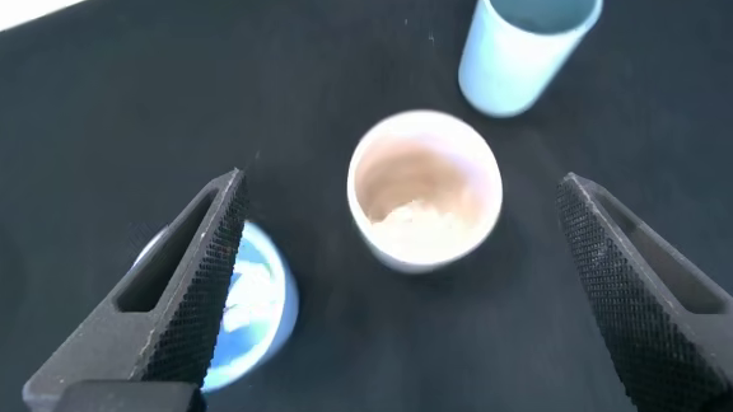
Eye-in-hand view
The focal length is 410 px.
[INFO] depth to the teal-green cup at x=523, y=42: 0.24m
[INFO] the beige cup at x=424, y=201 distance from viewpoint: 0.30m
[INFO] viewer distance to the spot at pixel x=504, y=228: 0.30m
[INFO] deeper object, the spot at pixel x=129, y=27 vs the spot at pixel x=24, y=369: the spot at pixel x=129, y=27
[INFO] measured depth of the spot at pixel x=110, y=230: 0.32m
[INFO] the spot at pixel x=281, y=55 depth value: 0.36m
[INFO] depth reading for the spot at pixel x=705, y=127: 0.32m
